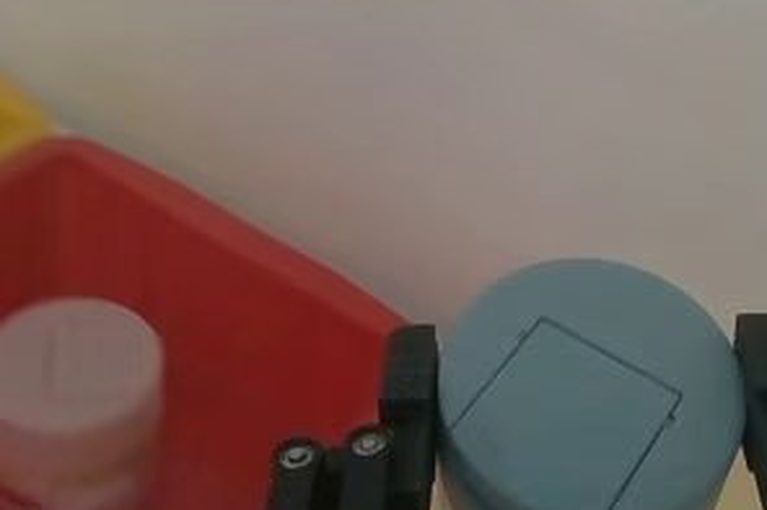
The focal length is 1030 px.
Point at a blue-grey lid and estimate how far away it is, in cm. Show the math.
Location: (579, 402)
Opposite edges: (443, 427), (742, 404)
Apparent size = sqrt((742 - 443)**2 + (427 - 404)**2) = 300 px
Real size ~ 4.6 cm
Depth = focal length * real size / apparent size = 1030 * 4.6 / 300 = 15.8 cm
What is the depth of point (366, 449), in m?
0.147
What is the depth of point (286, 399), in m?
0.381
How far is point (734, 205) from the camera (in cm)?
36.9
